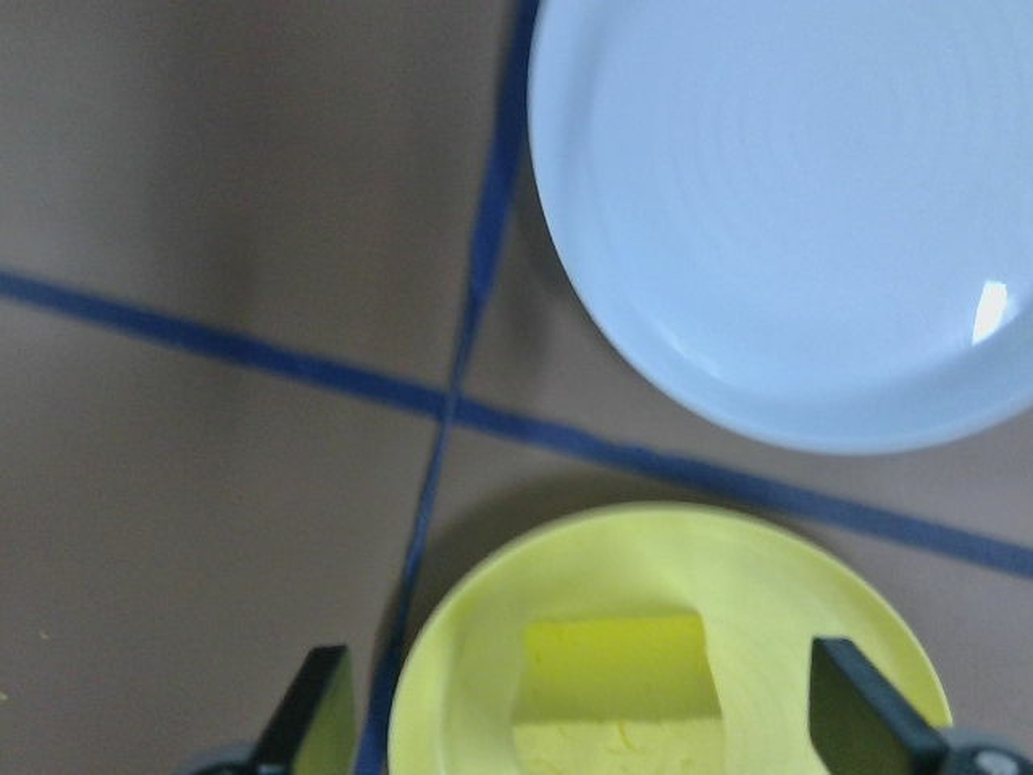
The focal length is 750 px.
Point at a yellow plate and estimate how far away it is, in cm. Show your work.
Position in the image: (470, 648)
Opposite edges: (417, 638), (915, 638)
Size in pixels = 915 - 417 = 498 px
True size ≈ 17.3 cm
Distance from the camera = focal length × true size / size in pixels = 750 × 17.3 / 498 = 26.1 cm
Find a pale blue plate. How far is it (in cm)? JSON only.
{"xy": [773, 210], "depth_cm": 23.9}
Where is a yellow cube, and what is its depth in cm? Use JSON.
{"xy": [618, 667], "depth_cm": 25.0}
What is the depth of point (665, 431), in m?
0.260
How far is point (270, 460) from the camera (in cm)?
27.5
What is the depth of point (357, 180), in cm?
25.0
